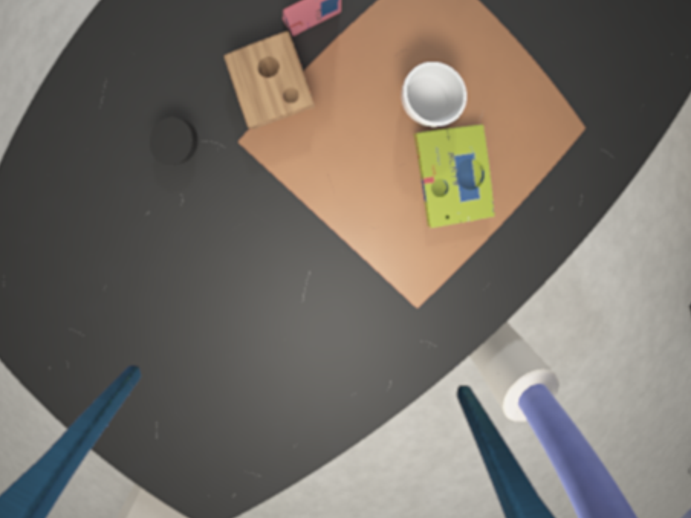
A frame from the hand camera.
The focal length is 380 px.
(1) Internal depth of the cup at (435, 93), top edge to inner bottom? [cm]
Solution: 3.8
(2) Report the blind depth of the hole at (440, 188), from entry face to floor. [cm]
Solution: 0.9
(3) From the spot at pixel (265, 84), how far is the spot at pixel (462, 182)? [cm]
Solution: 22.8
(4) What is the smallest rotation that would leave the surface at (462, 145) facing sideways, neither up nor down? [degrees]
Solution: 90
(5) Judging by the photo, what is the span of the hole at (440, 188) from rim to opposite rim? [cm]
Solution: 1.9
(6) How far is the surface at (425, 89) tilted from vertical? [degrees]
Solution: 90
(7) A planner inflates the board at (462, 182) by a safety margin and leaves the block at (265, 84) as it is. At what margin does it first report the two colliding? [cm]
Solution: 10.6
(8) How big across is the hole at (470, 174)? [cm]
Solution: 3.3
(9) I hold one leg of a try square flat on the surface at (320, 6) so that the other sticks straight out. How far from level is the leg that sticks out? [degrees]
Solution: 0
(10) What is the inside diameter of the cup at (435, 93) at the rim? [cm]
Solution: 5.7
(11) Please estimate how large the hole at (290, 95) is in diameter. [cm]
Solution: 1.6
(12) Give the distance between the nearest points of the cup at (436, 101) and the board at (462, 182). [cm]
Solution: 0.8
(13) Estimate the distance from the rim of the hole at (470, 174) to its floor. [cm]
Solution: 1.0
